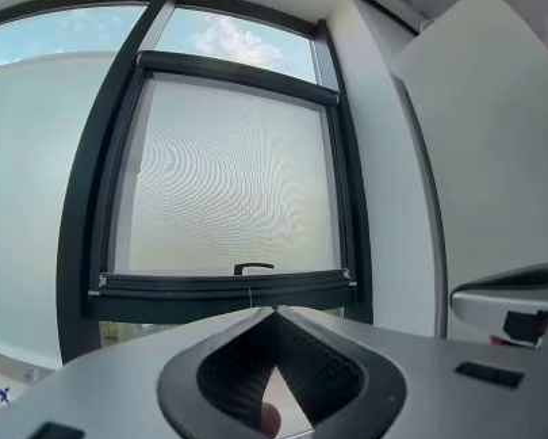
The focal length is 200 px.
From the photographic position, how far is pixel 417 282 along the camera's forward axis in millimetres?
515

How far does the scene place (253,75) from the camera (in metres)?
0.69

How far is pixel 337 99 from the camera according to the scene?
82.8cm

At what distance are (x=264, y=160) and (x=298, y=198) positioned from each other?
0.20 metres

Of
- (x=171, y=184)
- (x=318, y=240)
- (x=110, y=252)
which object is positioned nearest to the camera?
(x=110, y=252)

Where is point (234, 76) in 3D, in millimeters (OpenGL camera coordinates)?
(-148, 542, -670)

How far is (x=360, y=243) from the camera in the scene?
711mm

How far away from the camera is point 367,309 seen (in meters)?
0.67

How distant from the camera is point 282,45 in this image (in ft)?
3.08

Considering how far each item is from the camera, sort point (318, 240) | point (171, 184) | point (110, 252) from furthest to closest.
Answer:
point (318, 240)
point (171, 184)
point (110, 252)

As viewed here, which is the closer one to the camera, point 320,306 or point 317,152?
point 320,306

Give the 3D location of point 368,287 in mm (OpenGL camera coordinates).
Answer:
(343, -250, -687)

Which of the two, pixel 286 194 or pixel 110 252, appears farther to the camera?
pixel 286 194

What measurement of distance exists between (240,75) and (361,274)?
0.87m

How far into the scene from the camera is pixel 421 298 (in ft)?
1.62

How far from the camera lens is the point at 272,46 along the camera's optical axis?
0.91 m

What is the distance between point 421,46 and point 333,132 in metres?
0.46

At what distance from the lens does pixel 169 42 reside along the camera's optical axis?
27.57 inches

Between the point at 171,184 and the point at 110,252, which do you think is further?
the point at 171,184

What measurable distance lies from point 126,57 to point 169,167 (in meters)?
0.45

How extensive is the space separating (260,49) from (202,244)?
1010mm

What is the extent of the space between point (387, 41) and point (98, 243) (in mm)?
1332

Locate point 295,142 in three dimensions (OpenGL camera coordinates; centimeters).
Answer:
(9.1, 32.1, -82.2)
